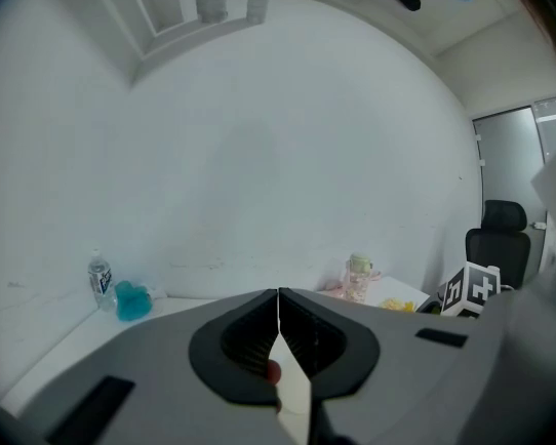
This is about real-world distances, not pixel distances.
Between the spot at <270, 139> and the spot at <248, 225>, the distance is 308 millimetres.
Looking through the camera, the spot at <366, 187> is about 605 millimetres away.
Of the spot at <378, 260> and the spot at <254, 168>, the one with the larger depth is the spot at <378, 260>.
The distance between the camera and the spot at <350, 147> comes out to 566 millimetres.
